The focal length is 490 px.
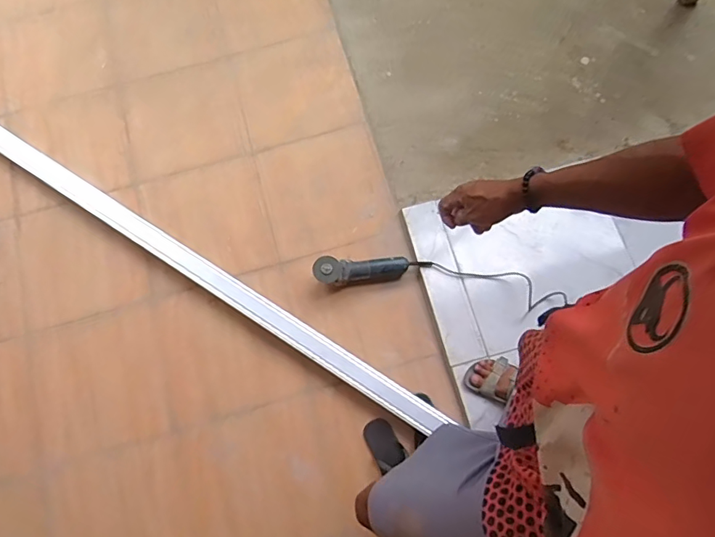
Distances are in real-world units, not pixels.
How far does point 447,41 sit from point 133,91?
3.403 ft

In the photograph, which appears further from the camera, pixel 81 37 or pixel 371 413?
pixel 81 37

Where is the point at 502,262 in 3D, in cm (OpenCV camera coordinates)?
(41.2, -1.7, 139.0)

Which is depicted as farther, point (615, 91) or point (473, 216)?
point (615, 91)

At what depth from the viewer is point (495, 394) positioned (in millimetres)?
1278

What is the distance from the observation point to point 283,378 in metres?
1.35

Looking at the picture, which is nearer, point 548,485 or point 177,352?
point 548,485

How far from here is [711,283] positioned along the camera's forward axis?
25.1 cm

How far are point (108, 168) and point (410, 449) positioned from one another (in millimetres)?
1224

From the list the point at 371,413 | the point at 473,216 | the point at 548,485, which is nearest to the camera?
the point at 548,485

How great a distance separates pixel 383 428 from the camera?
130.0 cm

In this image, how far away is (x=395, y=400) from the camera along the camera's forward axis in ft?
4.19

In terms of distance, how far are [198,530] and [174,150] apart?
1095mm

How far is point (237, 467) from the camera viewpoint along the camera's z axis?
1323 mm

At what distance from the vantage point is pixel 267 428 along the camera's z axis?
134.2 cm

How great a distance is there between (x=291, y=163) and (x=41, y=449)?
1075mm

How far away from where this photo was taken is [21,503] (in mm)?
1294

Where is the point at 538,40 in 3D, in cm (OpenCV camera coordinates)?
(60.2, -75.8, 162.2)

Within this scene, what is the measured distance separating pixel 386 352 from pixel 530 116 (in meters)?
0.88

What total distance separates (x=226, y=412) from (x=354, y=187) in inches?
30.06

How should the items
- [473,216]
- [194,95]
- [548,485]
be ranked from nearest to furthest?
[548,485], [473,216], [194,95]

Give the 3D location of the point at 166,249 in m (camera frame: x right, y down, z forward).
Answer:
(-0.552, -0.054, 1.412)

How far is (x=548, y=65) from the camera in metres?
1.61
